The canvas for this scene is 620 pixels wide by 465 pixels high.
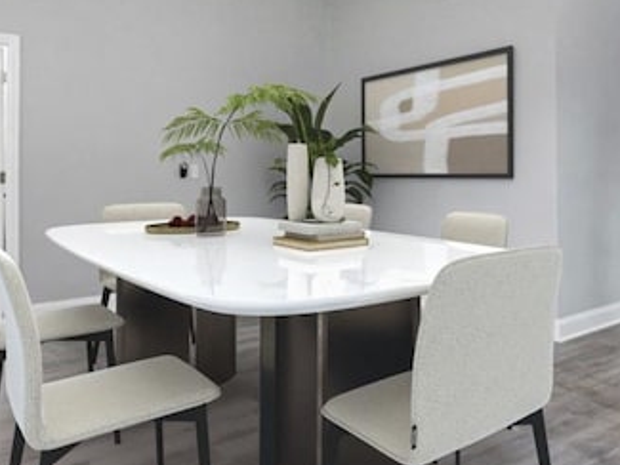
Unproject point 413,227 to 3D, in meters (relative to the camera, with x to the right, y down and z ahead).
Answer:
(0.84, -0.07, 4.56)

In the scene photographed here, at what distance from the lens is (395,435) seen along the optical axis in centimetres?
130

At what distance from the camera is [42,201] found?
3584 mm

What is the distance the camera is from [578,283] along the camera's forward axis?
3799 millimetres

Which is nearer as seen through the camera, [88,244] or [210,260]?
[210,260]

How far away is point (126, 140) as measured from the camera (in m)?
3.94

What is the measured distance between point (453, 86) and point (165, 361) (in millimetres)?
3217

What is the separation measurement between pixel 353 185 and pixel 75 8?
2718mm

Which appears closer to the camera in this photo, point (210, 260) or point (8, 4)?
point (210, 260)

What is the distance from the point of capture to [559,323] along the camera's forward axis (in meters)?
3.65

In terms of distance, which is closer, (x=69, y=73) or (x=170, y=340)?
(x=170, y=340)

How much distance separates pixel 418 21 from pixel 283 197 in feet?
6.43

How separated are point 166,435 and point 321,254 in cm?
108

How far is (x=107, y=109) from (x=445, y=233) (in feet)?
8.73

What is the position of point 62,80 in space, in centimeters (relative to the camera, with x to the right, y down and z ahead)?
(-182, -111, 358)

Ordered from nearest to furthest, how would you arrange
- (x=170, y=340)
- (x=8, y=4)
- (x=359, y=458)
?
(x=359, y=458) → (x=170, y=340) → (x=8, y=4)

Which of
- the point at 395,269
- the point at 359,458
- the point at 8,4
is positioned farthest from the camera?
the point at 8,4

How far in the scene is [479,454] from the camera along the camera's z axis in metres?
2.22

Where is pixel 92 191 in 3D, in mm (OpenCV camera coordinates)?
(-1644, -313, 3809)

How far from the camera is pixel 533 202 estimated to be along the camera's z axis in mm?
3704

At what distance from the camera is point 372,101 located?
4708 millimetres

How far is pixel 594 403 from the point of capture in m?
2.72

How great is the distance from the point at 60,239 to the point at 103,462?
2.78 ft
